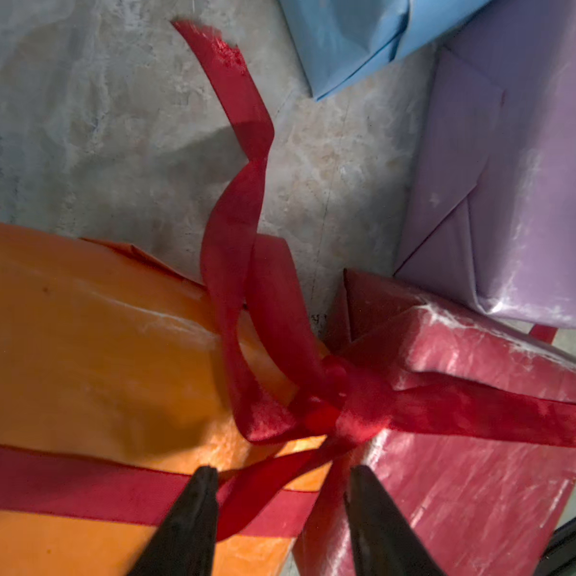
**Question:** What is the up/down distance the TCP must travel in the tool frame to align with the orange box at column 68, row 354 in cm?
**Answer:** up 3.0 centimetres

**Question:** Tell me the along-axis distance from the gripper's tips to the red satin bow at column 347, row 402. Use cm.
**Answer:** about 1.1 centimetres

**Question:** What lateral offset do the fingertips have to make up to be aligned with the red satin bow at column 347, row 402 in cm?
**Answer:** right 2.0 centimetres

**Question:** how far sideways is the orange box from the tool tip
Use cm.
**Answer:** left 6.3 centimetres

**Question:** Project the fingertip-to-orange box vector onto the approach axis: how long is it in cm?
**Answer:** about 1.6 centimetres

